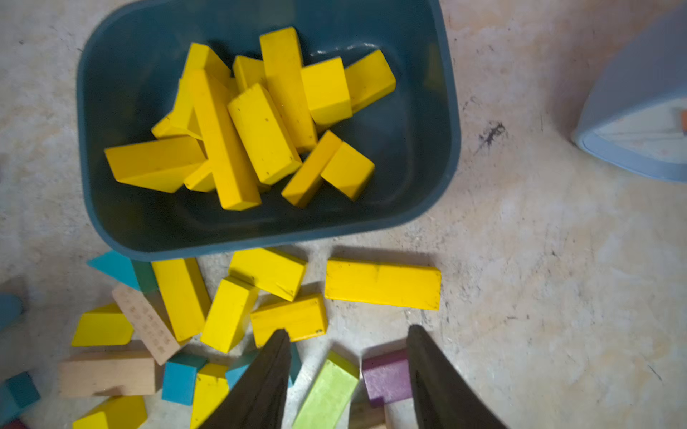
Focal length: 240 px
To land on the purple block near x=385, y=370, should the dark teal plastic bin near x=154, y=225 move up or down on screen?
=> down
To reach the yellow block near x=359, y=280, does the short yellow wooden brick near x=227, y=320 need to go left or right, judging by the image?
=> right
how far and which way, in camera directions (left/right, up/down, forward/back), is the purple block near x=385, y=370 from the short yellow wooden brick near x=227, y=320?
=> right 12.4 centimetres, down 3.5 centimetres and back 0.2 centimetres
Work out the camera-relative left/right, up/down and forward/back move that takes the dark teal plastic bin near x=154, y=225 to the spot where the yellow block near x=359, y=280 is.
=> right 16.0 centimetres, down 4.1 centimetres and forward 0.6 centimetres
